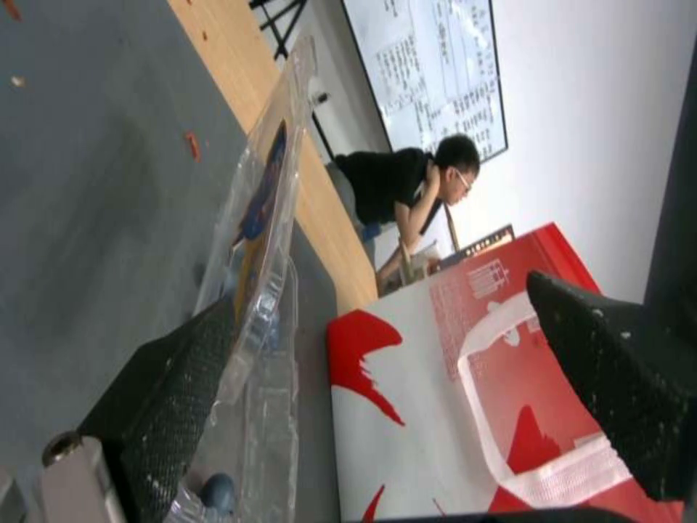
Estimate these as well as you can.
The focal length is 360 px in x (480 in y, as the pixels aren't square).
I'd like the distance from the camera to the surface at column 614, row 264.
369.6cm
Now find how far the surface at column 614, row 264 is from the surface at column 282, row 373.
444.7cm
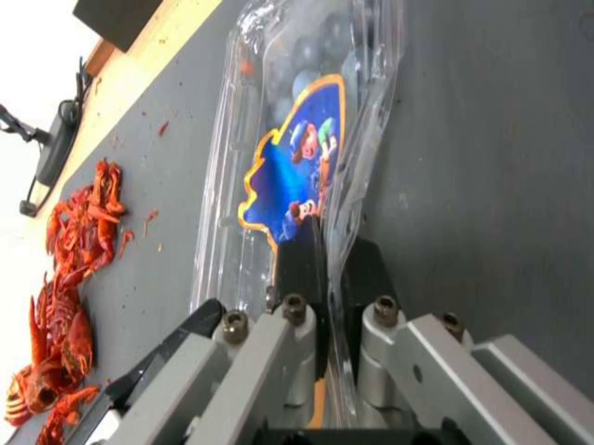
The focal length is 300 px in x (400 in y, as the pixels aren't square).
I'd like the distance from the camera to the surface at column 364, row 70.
14.1cm
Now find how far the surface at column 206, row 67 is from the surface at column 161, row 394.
26.4cm
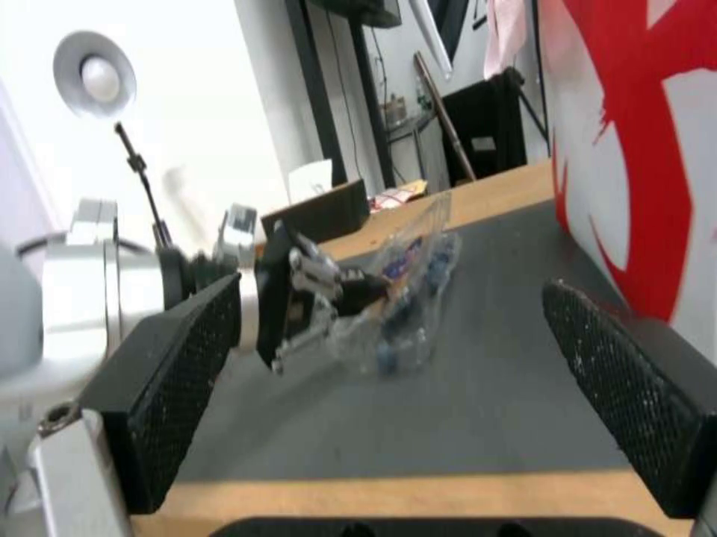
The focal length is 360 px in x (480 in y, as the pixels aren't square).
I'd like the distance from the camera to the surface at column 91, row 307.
19.0cm
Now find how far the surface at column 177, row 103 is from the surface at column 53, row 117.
44.9cm
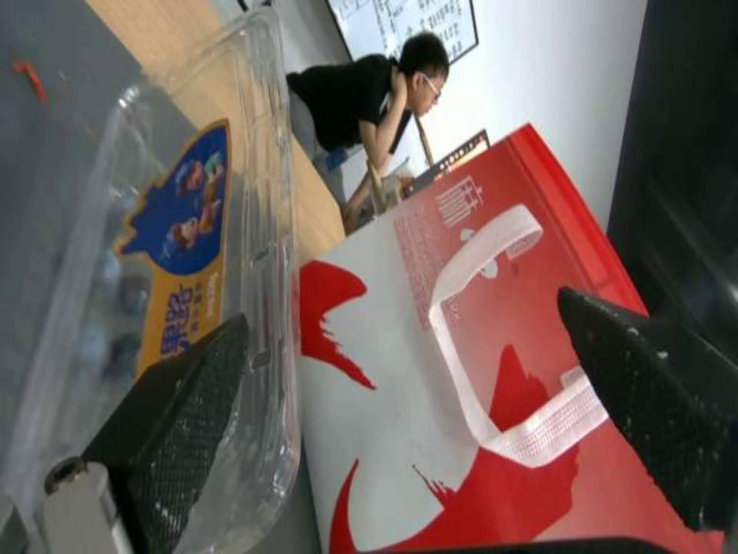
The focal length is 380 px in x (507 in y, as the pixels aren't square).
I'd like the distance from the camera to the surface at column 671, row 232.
383.9cm
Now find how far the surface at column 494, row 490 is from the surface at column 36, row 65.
35.7cm
